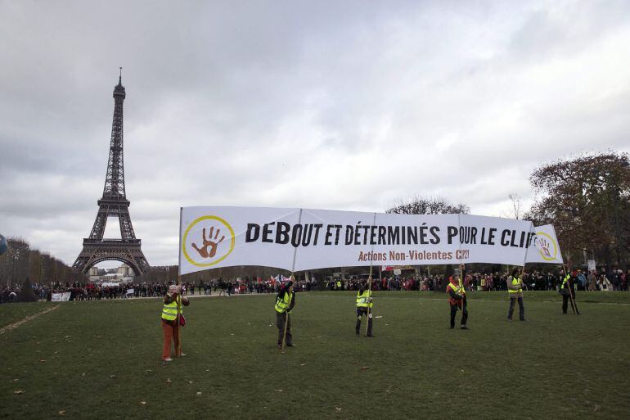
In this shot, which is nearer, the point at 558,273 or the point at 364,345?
the point at 364,345

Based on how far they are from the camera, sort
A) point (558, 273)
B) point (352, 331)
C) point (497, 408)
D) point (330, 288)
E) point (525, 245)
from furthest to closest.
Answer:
point (330, 288), point (558, 273), point (352, 331), point (525, 245), point (497, 408)

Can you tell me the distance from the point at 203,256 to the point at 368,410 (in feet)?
15.3

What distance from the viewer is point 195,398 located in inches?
297

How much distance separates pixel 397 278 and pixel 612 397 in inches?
1808

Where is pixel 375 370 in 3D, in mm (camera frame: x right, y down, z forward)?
(1310, 3493, 9352)

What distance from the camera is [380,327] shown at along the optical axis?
53.1 feet

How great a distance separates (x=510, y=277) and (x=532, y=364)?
8.26 m

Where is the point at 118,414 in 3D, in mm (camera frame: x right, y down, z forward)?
(-3094, 3216, 6750)

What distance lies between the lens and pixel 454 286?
15016 mm

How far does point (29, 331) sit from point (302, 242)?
47.3ft

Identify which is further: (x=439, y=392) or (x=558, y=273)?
(x=558, y=273)

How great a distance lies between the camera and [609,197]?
42.9m

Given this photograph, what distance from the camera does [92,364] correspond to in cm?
1047

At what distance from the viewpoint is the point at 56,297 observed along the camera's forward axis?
160 feet

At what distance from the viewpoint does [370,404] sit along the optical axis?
7.07 metres

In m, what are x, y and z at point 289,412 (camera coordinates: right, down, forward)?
(-0.40, 3.17, 6.73)

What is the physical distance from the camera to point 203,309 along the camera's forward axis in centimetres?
2759

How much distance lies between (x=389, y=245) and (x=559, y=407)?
15.7 ft

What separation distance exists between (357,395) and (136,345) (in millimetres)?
8640

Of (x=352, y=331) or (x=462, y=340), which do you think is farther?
(x=352, y=331)

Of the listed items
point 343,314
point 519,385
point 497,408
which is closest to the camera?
point 497,408

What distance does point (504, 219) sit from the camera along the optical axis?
11.7 meters
